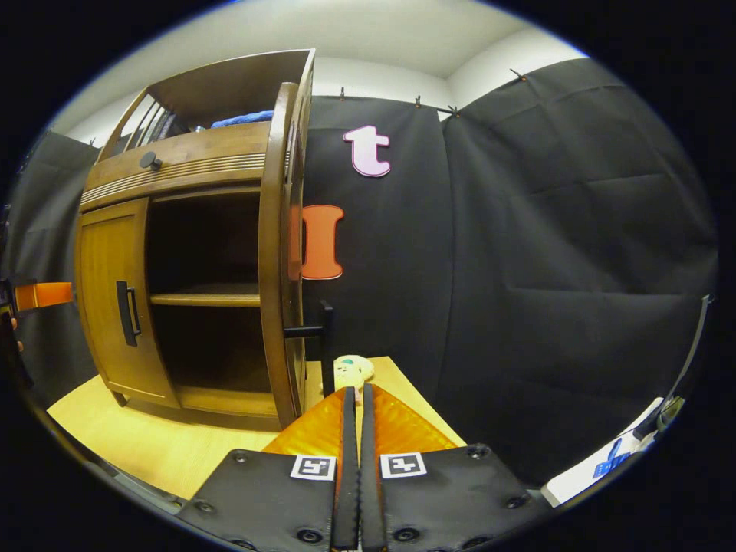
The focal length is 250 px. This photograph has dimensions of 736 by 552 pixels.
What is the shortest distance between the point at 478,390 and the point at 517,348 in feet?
0.97

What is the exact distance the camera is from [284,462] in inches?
2.26

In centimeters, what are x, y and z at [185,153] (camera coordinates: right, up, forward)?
(-35.3, 28.0, 32.5)

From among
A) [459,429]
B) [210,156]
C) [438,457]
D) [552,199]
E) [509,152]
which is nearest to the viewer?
[438,457]

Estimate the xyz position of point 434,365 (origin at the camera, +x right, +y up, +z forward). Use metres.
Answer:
(0.332, -0.495, 1.105)

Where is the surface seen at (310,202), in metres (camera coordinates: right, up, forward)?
(-0.230, 0.345, 0.943)

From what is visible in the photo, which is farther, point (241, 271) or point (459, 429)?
point (459, 429)

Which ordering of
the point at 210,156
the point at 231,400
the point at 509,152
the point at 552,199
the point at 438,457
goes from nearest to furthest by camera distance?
the point at 438,457 < the point at 210,156 < the point at 231,400 < the point at 552,199 < the point at 509,152

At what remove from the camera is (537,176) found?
67.0cm

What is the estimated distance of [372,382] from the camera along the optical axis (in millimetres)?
798

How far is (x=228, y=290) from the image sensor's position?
508mm

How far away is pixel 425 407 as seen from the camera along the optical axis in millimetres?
590

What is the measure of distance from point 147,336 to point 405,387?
0.76m

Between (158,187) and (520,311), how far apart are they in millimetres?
1114

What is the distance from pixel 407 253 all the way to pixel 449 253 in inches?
8.08

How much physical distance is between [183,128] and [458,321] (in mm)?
1449

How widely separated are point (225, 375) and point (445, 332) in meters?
0.95

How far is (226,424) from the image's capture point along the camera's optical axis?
45.1 cm

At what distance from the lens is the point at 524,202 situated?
0.74m

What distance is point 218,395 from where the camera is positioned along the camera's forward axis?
0.47 meters

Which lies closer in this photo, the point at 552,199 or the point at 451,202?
the point at 552,199

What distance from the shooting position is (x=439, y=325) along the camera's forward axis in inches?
43.12

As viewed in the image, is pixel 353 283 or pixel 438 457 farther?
pixel 353 283
